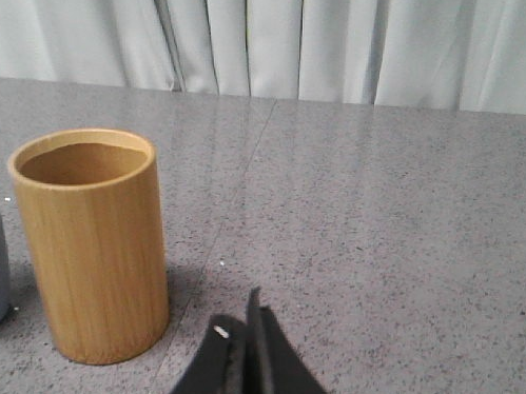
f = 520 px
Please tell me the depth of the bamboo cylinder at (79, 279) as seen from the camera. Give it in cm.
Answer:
The depth is 30.5cm.
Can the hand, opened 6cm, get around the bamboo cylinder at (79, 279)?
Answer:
no
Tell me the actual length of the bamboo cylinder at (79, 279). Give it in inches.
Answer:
I'd guess 5.9in.
